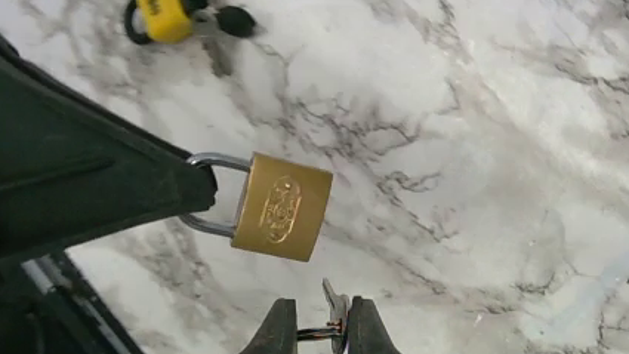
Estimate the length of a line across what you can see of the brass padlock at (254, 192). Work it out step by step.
Physical size ≈ 3.6 cm
Opposite edges: (243, 249), (263, 155)
Size in pixels = √((263 − 243)² + (249 − 155)²) = 96 px
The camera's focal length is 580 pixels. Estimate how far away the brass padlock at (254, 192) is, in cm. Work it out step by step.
Distance = focal length × physical size / size in pixels = 580 × 3.6 / 96 = 21.8 cm
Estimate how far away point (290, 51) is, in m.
0.346
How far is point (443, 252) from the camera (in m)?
0.302
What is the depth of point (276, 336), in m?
0.114
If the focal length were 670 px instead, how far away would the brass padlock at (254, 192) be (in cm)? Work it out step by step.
Distance = focal length × physical size / size in pixels = 670 × 3.6 / 96 = 25.1 cm
